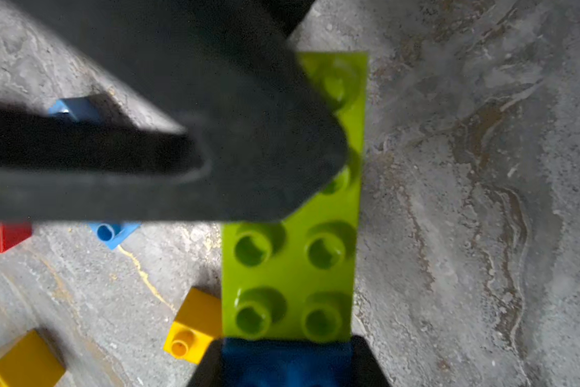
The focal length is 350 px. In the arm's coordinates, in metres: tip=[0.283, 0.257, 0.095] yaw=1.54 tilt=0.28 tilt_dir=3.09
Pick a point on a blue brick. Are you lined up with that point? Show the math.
Blue brick: at (287, 381)
Spot straight below the gripper: (289, 361)
Error right in the image ≈ 0.000 m
Error up in the image ≈ 0.005 m, ignoring height (the point only appears below the landing spot because of the viewpoint)
Image right, in the arm's axes = (cos(yaw), sin(yaw)) = (cos(1.54), sin(1.54)) = (0.031, 1.000)
Image up, in the arm's axes = (-sin(yaw), cos(yaw)) = (-1.000, 0.031)
Move = error right * image right + error up * image up = 0.000 * (0.031, 1.000) + 0.005 * (-1.000, 0.031) = (-0.005, 0.000) m
New position = tip + move = (0.283, 0.257) + (-0.005, 0.000) = (0.278, 0.257) m
Distance to move = sqrt((-0.005)^2 + 0.000^2) = 0.005 m
Lined up (within 0.02 m)? 0.005 < 0.02, so yes
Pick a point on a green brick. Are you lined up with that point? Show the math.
Green brick: at (290, 259)
Spot straight below the gripper: (289, 361)
Error right in the image ≈ 0.000 m
Error up in the image ≈ 0.034 m
Image right, in the arm's axes = (cos(yaw), sin(yaw)) = (cos(1.54), sin(1.54)) = (0.031, 1.000)
Image up, in the arm's axes = (-sin(yaw), cos(yaw)) = (-1.000, 0.031)
Move = error right * image right + error up * image up = 0.000 * (0.031, 1.000) + 0.034 * (-1.000, 0.031) = (-0.034, 0.001) m
New position = tip + move = (0.283, 0.257) + (-0.034, 0.001) = (0.249, 0.258) m
Distance to move = sqrt((-0.034)^2 + 0.001^2) = 0.034 m
Lined up (within 0.02 m)? 0.034 >= 0.02, so no
